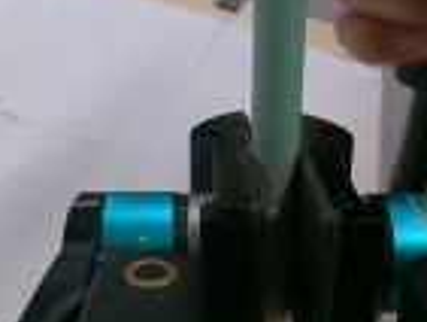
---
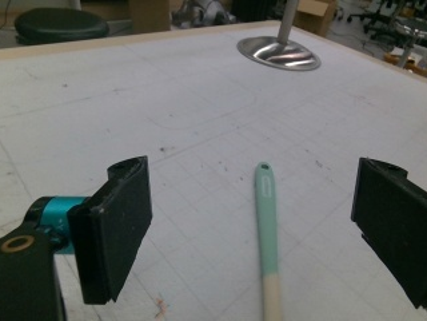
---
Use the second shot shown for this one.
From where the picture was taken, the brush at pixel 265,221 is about 20.7 centimeters away.
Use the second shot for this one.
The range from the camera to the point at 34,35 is 104.1 centimeters.
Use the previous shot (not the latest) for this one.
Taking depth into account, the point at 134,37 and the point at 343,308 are 37.8 centimeters apart.
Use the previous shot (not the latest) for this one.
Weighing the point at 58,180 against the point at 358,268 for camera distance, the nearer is the point at 358,268.
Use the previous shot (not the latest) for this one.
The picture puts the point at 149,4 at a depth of 48.4 centimeters.
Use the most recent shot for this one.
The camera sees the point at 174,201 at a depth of 21.9 centimeters.
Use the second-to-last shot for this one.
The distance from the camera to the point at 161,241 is 8.0 centimeters.
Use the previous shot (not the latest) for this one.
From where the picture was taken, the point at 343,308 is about 7.9 centimeters away.
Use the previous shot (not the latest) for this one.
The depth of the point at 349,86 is 45.2 centimeters.
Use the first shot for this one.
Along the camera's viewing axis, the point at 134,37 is 43.7 centimeters out.
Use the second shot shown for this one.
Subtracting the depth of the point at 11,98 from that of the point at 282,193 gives -6.0 centimeters.
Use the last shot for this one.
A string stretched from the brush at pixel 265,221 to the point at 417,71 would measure 289.8 centimeters.
